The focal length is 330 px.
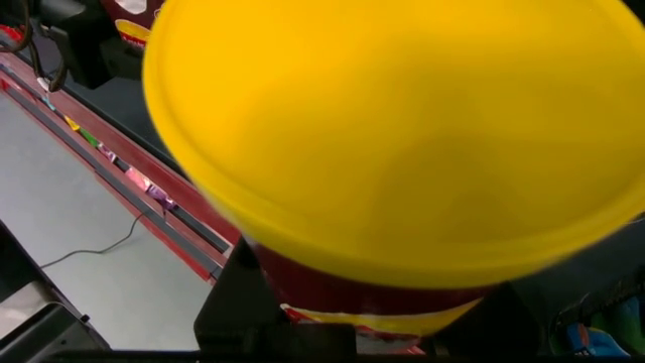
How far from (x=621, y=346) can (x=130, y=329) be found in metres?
1.397

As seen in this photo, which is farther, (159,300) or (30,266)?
(159,300)

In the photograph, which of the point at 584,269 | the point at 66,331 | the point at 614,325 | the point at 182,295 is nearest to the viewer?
the point at 614,325

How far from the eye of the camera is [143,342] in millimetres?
1169

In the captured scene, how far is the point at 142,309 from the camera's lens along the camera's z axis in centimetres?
122.9

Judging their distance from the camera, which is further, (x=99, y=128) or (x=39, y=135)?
(x=39, y=135)

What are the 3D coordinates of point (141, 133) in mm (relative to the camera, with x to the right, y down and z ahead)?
(-235, -64, 433)

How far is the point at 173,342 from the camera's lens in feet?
3.789

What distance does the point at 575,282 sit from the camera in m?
0.260

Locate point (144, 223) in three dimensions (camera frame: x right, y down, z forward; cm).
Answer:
(-73.1, 17.0, 137.1)

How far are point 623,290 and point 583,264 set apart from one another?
0.079 m

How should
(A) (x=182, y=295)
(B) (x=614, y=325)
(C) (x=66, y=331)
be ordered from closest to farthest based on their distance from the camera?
1. (B) (x=614, y=325)
2. (C) (x=66, y=331)
3. (A) (x=182, y=295)

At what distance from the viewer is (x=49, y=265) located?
1375 millimetres

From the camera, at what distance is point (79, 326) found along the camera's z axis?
0.421 meters

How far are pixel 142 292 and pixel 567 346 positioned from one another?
1376 mm

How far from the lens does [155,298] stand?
1.239m

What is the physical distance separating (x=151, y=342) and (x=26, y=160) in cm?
122.5

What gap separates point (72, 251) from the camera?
138.8 centimetres

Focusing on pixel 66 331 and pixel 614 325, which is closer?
pixel 614 325

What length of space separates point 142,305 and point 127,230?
0.343 metres

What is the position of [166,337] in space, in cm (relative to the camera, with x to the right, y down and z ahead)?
(-54.3, 54.7, 116.5)

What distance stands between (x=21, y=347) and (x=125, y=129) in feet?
0.940

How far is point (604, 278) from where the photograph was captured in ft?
0.849
